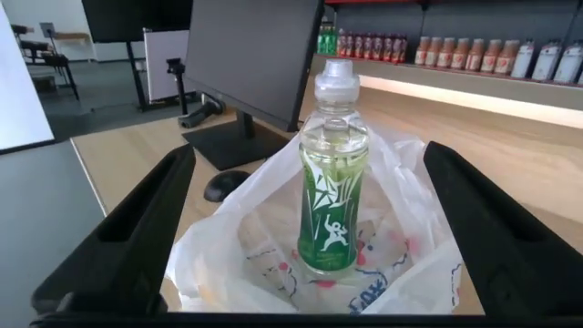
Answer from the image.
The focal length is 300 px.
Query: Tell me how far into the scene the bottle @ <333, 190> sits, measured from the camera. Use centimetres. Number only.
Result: 27.8
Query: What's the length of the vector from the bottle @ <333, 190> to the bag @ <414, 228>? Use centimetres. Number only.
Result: 13.2
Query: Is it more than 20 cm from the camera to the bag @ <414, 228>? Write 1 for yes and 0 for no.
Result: 1
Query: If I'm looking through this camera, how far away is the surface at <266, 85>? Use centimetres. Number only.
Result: 49.5
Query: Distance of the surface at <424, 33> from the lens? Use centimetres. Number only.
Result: 202.8
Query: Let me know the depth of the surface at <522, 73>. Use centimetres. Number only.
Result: 157.1
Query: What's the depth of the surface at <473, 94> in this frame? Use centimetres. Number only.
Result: 38.3
